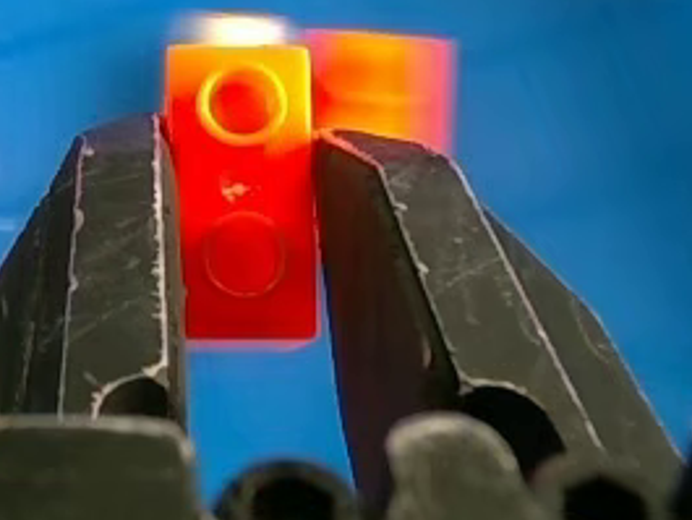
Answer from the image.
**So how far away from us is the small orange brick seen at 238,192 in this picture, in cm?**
11 cm.

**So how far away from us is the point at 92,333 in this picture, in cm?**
7 cm.

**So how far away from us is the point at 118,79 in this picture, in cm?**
17 cm.

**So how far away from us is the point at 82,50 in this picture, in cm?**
17 cm.

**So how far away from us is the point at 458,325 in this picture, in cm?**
8 cm.

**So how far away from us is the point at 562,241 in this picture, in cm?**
18 cm.

